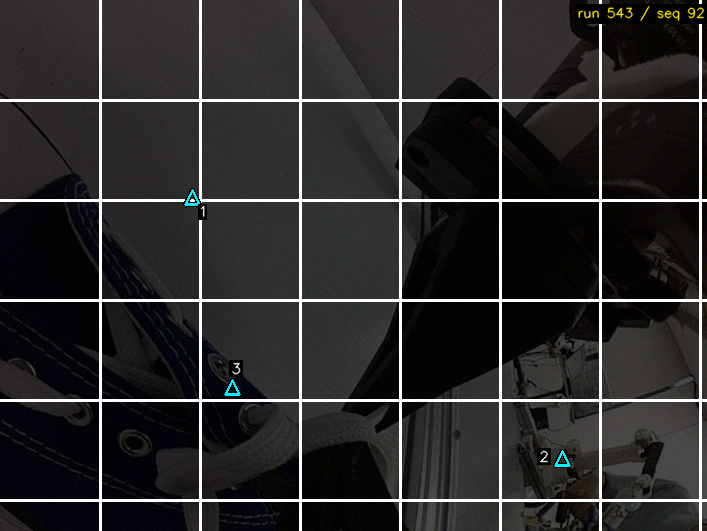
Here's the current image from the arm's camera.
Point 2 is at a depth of 0.82 metres.
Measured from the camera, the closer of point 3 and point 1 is point 3.
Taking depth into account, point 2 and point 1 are 1.11 metres apart.
